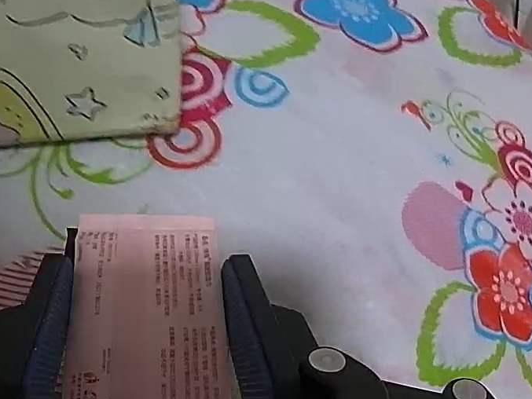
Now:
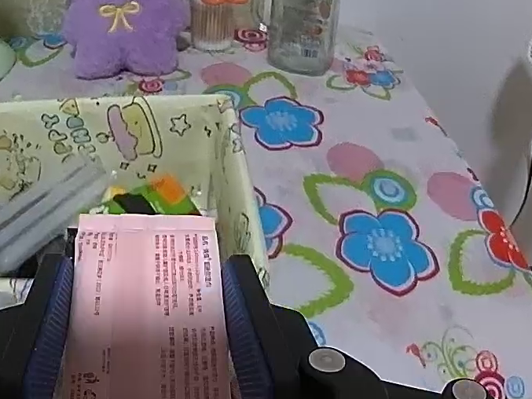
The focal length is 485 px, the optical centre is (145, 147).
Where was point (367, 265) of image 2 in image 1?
[335, 21]
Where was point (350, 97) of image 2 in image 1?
out of view
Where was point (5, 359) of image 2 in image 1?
on the gripper
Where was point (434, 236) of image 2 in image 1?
[416, 7]
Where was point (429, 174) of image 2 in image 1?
out of view
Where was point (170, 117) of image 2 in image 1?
out of view
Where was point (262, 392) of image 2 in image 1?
on the gripper
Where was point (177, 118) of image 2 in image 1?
out of view
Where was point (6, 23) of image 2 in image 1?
out of view
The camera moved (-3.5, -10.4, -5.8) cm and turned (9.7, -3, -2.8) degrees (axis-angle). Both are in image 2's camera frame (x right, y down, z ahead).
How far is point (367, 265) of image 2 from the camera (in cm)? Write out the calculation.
Same point in image 1: (335, 21)
Lens distortion: too large to triangulate
Estimated depth ≈ 30.7 cm
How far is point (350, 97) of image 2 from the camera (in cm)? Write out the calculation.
Same point in image 1: out of view, so can't triangulate
Estimated depth ≈ 48.5 cm
